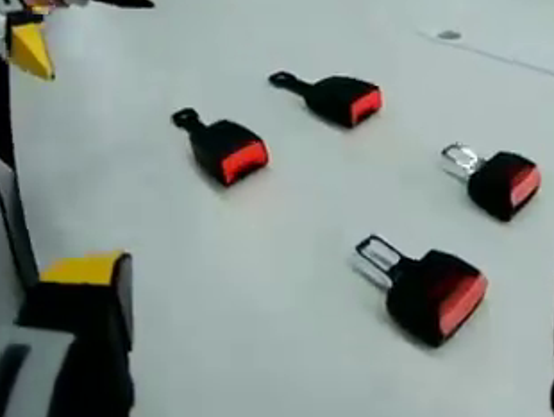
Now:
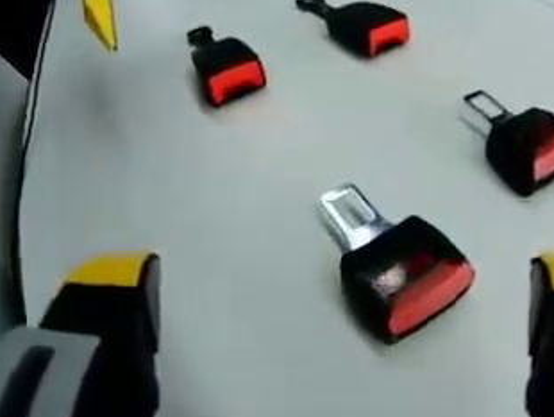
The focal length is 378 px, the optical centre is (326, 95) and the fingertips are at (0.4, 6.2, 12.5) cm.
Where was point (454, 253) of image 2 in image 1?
[471, 269]
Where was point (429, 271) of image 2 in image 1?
[458, 284]
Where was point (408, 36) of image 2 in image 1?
[381, 104]
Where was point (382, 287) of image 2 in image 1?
[428, 301]
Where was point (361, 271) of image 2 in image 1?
[404, 294]
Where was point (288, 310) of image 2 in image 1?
[349, 340]
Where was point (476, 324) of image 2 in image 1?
[489, 331]
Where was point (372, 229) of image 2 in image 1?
[401, 267]
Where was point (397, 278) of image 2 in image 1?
[436, 293]
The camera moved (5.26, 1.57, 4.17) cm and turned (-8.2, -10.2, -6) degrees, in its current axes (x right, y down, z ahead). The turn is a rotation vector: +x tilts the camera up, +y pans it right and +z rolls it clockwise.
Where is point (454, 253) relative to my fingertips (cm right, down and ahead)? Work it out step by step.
Match in image 1: (471, 269)
Lens distortion: too large to triangulate
Depth: about 14.4 cm
Right of the camera: about 5.5 cm
Down from the camera: about 6.7 cm
Offset = (right, down, depth) - fingertips = (5.5, 6.7, 14.4) - (0.4, 6.2, 12.5) = (5.1, 0.5, 1.9) cm
Between the fingers? no
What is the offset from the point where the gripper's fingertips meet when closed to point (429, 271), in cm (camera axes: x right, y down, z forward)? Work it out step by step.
Match in image 1: (458, 284)
Lens distortion: too large to triangulate
Depth: about 13.8 cm
Right of the camera: about 4.2 cm
Down from the camera: about 7.1 cm
Offset = (right, down, depth) - fingertips = (4.2, 7.1, 13.8) - (0.4, 6.2, 12.5) = (3.8, 0.9, 1.3) cm
Between the fingers? maybe
